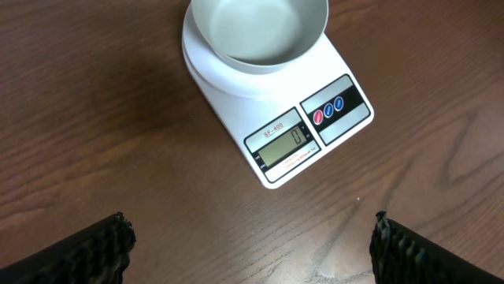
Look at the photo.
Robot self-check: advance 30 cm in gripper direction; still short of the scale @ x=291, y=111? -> Nope
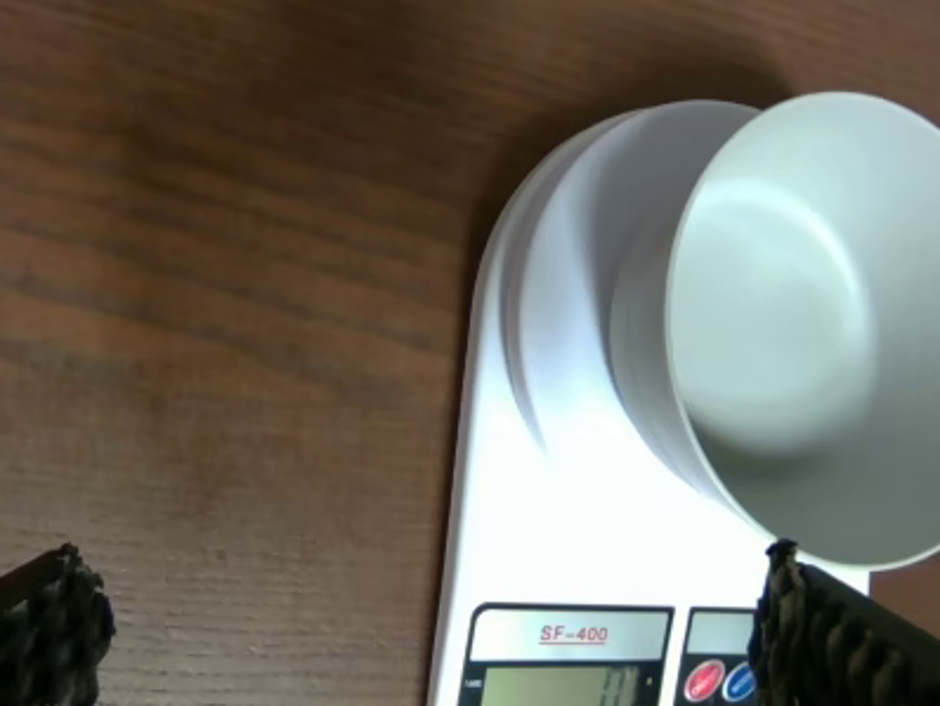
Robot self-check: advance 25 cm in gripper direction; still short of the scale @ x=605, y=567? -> Nope
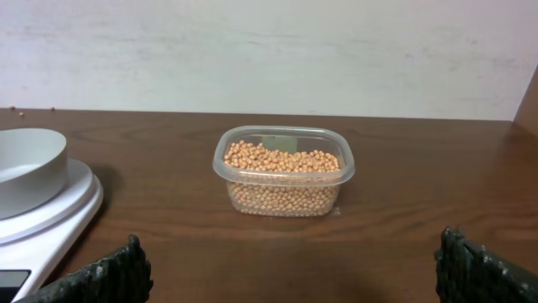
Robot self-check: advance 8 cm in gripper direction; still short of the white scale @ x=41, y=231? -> Yep
